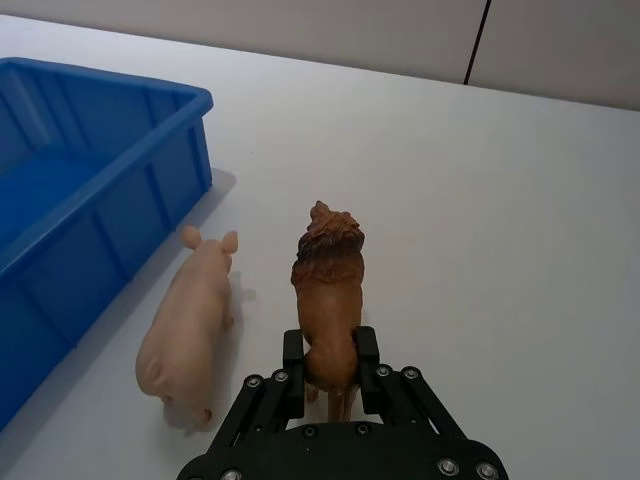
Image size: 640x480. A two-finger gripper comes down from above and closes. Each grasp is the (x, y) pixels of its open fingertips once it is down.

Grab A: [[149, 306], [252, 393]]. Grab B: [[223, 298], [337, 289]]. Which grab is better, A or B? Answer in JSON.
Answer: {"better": "A", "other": "finger_hits_object"}

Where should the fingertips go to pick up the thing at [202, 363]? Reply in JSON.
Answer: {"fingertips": [[145, 319], [258, 326]]}

